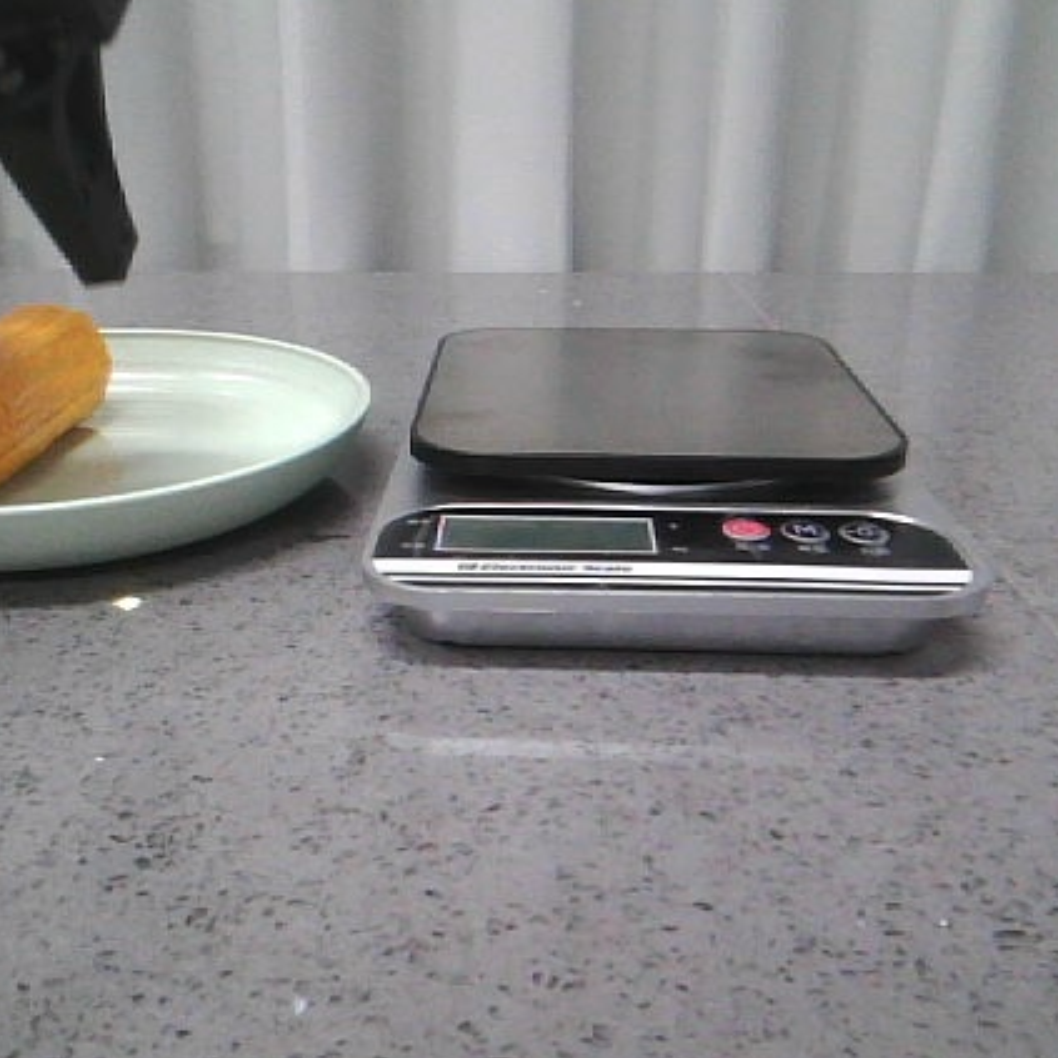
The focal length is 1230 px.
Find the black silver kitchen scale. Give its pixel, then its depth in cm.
(626, 473), 32.3 cm
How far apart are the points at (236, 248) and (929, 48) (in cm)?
46.0
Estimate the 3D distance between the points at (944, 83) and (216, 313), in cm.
48.7
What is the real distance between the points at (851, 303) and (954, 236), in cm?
9.5
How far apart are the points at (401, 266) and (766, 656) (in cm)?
60.7
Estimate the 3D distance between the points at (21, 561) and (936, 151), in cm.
63.0
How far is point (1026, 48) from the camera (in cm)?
78.8
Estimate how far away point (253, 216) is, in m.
0.818
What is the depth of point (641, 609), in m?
0.276
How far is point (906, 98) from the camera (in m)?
0.782
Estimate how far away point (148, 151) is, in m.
0.760
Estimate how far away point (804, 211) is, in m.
0.802
